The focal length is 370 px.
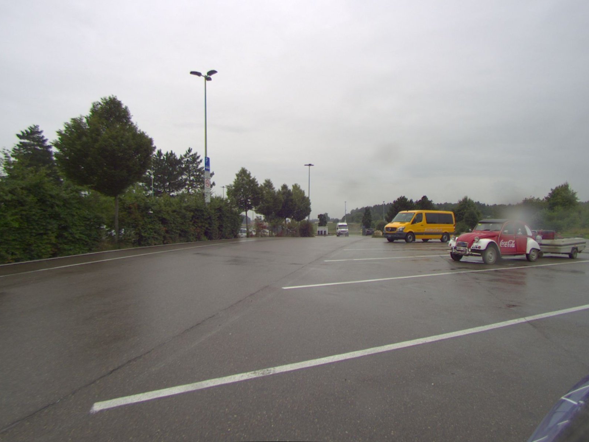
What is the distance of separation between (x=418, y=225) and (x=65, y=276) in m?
22.6

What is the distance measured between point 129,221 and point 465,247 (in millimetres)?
13426

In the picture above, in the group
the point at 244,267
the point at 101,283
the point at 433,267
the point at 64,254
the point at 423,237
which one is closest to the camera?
the point at 101,283

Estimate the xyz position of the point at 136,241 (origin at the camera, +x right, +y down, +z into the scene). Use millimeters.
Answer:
(-7201, 916, 16306)

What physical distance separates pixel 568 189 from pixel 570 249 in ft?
245

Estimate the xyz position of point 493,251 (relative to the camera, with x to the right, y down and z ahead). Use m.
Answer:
(6.61, 0.98, 12.51)

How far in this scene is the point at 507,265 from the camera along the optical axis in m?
12.0

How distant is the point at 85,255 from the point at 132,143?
4.67m

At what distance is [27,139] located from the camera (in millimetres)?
45815

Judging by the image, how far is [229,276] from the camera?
8.64m

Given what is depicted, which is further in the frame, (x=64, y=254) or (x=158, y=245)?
(x=158, y=245)

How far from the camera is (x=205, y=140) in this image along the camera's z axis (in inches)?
924

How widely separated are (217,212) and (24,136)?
37.0 m

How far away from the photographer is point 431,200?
5149 cm

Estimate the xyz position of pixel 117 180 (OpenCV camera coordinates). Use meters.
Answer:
(-7.32, -1.62, 14.79)

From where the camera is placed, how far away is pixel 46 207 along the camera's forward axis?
461 inches

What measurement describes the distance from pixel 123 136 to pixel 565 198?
8449cm

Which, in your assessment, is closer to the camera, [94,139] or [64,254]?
[64,254]

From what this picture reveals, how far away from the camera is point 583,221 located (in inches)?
2347

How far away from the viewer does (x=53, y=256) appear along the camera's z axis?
12804mm

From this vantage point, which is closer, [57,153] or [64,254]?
[64,254]

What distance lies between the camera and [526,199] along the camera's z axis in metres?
79.1

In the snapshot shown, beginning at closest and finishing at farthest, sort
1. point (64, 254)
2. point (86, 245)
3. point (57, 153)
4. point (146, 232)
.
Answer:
point (64, 254) → point (86, 245) → point (57, 153) → point (146, 232)
